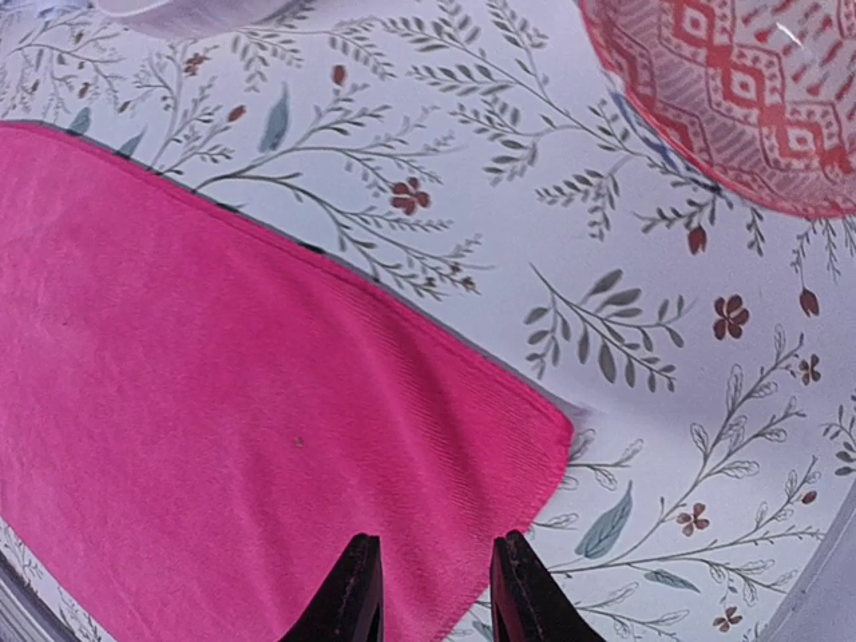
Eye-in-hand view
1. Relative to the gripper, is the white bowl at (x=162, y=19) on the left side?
Yep.
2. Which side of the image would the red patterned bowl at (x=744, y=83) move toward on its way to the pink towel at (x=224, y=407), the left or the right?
Left.
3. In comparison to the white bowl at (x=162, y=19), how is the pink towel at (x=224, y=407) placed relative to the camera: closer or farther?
Farther.
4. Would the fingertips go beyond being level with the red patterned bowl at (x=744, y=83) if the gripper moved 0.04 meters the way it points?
Nope.
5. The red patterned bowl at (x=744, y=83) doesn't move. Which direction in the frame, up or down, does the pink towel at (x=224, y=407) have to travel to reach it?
Up.
